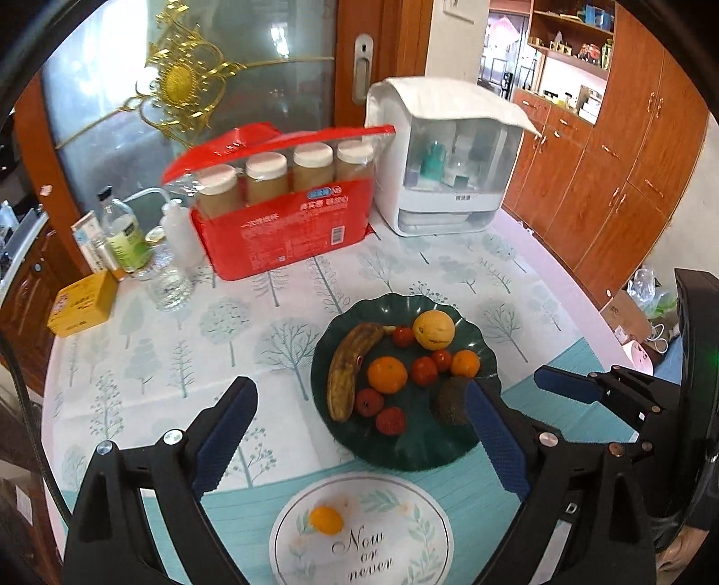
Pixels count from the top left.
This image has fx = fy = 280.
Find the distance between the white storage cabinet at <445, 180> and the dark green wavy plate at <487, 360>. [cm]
Approximately 31.7 centimeters.
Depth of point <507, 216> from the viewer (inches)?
Approximately 24.3 inches.
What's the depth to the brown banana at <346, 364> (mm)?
Approximately 310 millimeters.
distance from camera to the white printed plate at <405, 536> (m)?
Approximately 0.222 meters.
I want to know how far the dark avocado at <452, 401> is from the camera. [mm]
Approximately 272 millimeters.
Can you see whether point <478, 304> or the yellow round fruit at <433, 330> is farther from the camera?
Point <478, 304>.
